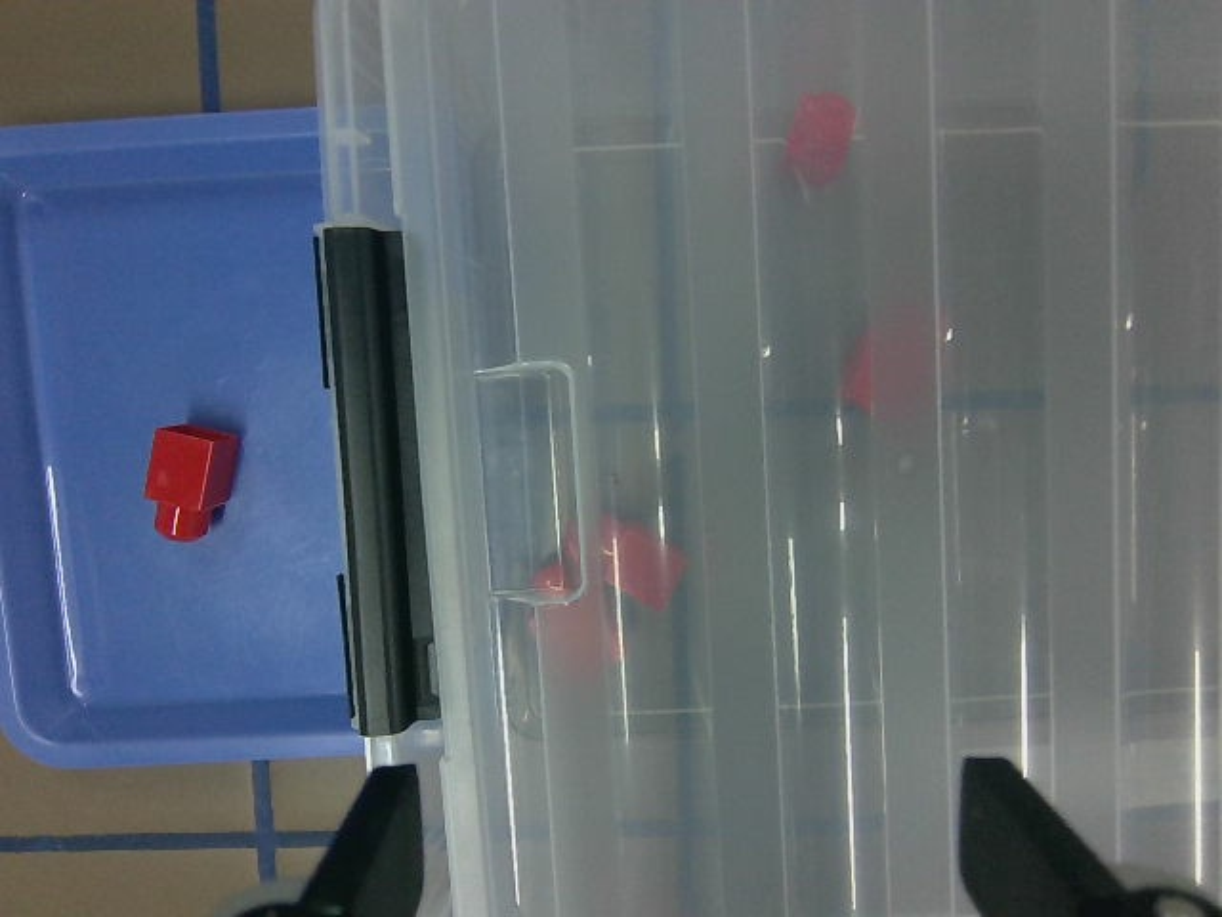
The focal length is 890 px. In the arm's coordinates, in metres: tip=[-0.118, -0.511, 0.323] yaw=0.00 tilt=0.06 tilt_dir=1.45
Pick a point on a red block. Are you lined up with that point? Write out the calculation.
Red block: pixel (189, 476)
Where the gripper would land: (640, 532)
Gap right in the image ~ -0.232 m
Gap up in the image ~ 0.038 m
Image right, in the arm's axes = (cos(yaw), sin(yaw)) = (cos(0.00), sin(0.00)) = (1.000, 0.000)
Image up, in the arm's axes = (-sin(yaw), cos(yaw)) = (0.000, 1.000)
Move = gap right * image right + gap up * image up = -0.232 * (1.000, 0.000) + 0.038 * (0.000, 1.000) = (-0.232, 0.038) m
New position = tip + move = (-0.118, -0.511) + (-0.232, 0.038) = (-0.350, -0.473) m
Length of the move = sqrt((-0.232)**2 + 0.038**2) = 0.235 m
Lined up (within 0.02 m)? 0.235 >= 0.02, so no
